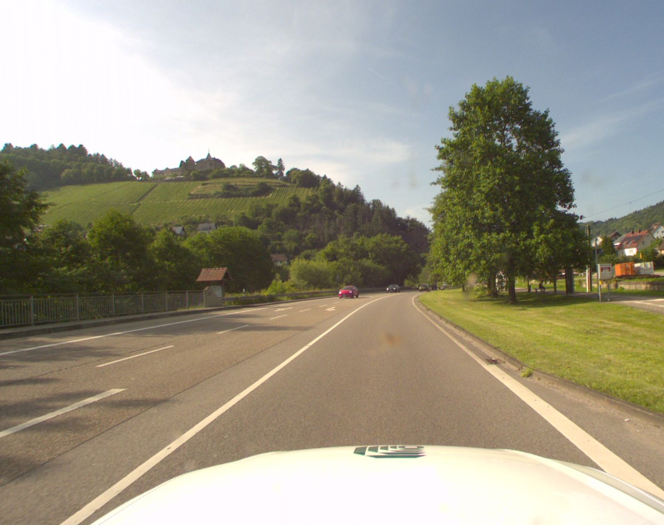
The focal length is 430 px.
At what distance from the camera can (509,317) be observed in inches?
676

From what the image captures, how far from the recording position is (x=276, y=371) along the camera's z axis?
7864 millimetres

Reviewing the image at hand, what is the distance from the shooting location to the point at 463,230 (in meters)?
26.0

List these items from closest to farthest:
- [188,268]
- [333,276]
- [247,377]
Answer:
[247,377]
[188,268]
[333,276]

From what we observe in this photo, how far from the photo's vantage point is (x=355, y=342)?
11.6m

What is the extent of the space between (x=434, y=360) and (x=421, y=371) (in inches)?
41.2

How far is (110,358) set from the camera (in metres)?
10.2

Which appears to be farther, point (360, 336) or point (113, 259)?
point (113, 259)

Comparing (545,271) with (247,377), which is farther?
(545,271)

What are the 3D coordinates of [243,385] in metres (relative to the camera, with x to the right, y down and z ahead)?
(-1.36, 1.92, 6.92)

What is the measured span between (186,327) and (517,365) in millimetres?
13590

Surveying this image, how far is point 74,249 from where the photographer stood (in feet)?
129

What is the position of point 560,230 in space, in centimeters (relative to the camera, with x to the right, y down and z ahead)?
(1292, -180, 2287)

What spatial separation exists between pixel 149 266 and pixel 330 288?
1054 inches

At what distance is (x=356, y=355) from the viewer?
30.7 feet

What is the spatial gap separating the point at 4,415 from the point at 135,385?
1.79m

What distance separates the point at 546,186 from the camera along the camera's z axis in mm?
25952

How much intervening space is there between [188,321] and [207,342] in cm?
860

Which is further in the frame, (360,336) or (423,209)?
(423,209)

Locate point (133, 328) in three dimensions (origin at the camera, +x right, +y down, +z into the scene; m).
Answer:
(-7.67, 2.59, 17.88)

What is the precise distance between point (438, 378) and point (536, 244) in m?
20.0

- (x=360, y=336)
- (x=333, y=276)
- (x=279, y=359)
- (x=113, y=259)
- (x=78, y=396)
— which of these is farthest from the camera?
(x=333, y=276)

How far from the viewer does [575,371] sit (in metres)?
6.33
